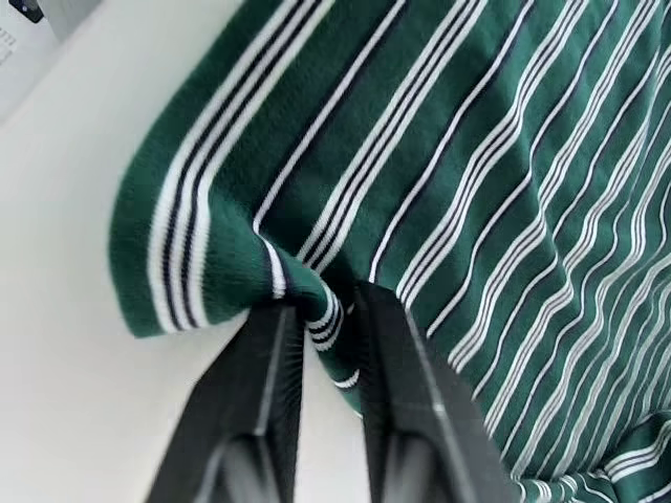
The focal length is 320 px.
> Measure the spot at (x=555, y=150) to the spot at (x=623, y=33), straight line. [centimetres]
6.2
> Measure the spot at (x=547, y=378) to the spot at (x=161, y=244), straight line. [centimetres]
18.9
> Measure the spot at (x=574, y=247) to the spot at (x=351, y=41), straight line. [centimetres]
14.1
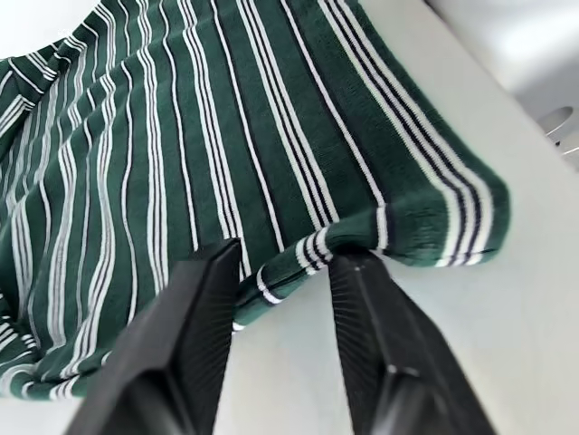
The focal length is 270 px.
> Measure the spot at (x=374, y=115) to the spot at (x=89, y=262), straight line. [centimetres]
18.8
> Measure the spot at (x=42, y=361) to the spot at (x=141, y=292), straight line. [centimetres]
7.9
> Measure the spot at (x=87, y=177) to the spot at (x=19, y=217), straight line. [centimetres]
7.5
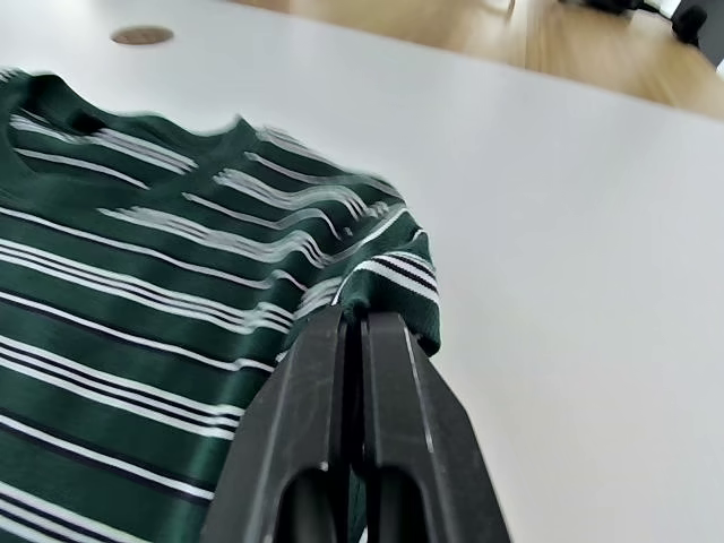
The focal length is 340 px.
> Measure the spot at (x=209, y=257) to the spot at (x=132, y=381), straight line. [centimetres]
6.0
> Measure the spot at (x=303, y=161) to the spot at (x=153, y=161), straight line. [centimetres]
7.8
> Measure the spot at (x=19, y=345) to the spot at (x=68, y=188), straight line. [centimetres]
8.3
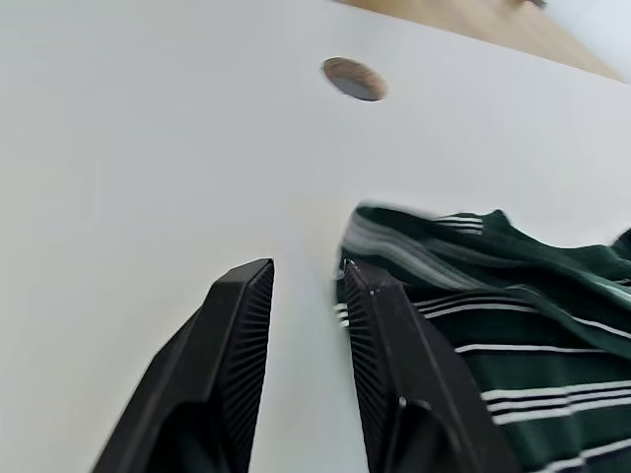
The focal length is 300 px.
> Measure the spot at (x=427, y=232) to the spot at (x=373, y=106), straight line. [centimetres]
10.8
> Measure the spot at (x=536, y=302) to the spot at (x=374, y=227), straight line. [centimetres]
9.1
> Measure the spot at (x=353, y=265) to the spot at (x=214, y=312), straight line. [centimetres]
4.3
